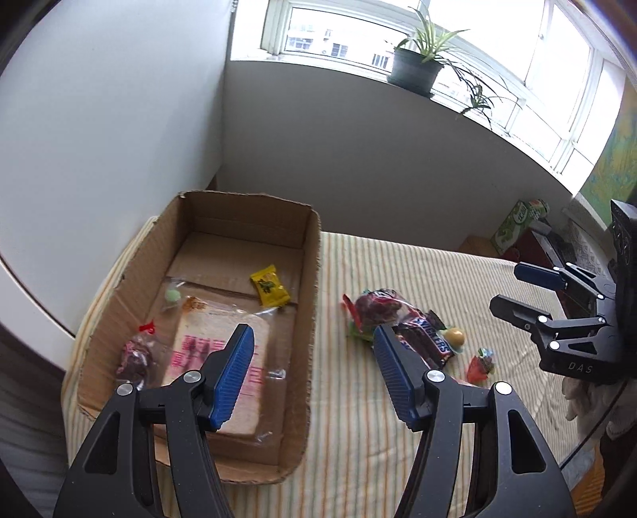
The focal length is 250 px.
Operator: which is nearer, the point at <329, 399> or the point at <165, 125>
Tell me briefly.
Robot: The nearer one is the point at <329, 399>.
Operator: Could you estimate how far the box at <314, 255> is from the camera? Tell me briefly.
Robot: I'd say 224 millimeters.
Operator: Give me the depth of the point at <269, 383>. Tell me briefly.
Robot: Maybe 190 millimeters.
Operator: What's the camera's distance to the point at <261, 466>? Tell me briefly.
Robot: It's 138 millimeters away.
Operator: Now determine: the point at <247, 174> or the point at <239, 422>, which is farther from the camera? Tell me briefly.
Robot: The point at <247, 174> is more distant.
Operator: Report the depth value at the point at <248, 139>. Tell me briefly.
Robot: The depth is 600 millimeters.
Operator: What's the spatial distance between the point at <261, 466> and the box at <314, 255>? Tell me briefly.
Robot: It comes to 189 millimeters.
